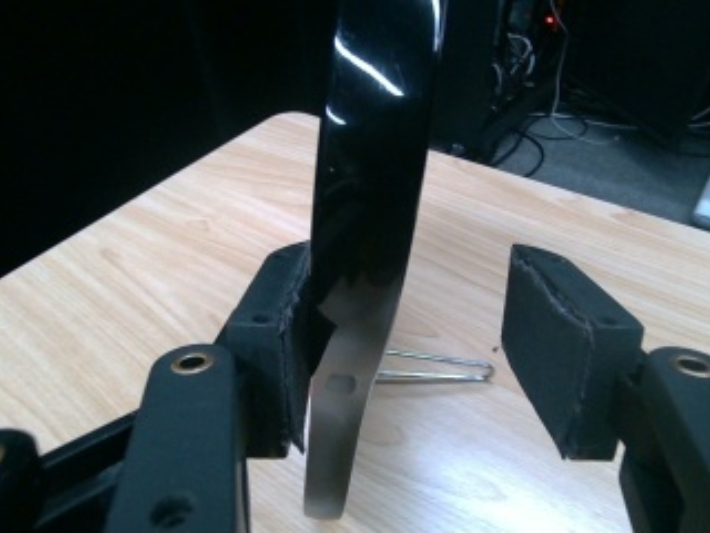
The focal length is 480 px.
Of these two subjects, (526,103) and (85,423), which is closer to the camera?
(85,423)

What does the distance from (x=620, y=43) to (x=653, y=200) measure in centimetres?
48.0

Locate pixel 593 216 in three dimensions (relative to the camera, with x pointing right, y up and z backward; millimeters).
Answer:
(169, 35, -335)

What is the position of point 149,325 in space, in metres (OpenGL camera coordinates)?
(-0.124, -0.035, -0.295)

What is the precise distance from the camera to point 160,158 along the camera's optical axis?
114.4 cm

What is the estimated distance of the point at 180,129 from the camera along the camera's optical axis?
1.17 m

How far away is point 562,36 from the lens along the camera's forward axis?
153.3 centimetres

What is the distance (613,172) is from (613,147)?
15.3cm

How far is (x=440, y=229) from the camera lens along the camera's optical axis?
0.34m

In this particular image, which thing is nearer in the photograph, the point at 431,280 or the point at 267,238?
the point at 431,280

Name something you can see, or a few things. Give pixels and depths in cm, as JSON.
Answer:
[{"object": "plaque", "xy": [371, 167], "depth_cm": 7.9}]

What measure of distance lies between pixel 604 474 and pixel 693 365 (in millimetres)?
174

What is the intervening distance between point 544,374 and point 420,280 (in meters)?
0.22

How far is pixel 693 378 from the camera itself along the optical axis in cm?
6.2

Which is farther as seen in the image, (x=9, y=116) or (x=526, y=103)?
(x=526, y=103)

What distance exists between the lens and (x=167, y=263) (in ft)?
1.10

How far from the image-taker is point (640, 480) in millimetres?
66

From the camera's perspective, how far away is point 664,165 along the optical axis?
1459 mm
